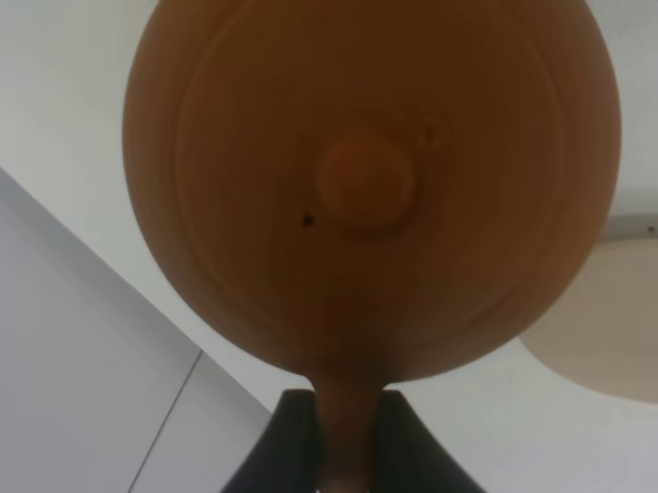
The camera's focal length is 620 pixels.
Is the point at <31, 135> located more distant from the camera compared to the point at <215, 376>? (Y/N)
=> N
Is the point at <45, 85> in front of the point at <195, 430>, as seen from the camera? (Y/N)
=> Y
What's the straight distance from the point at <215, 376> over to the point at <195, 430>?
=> Approx. 3 centimetres
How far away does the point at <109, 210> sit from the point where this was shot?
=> Approx. 26 centimetres
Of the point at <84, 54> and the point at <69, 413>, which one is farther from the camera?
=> The point at <69, 413>
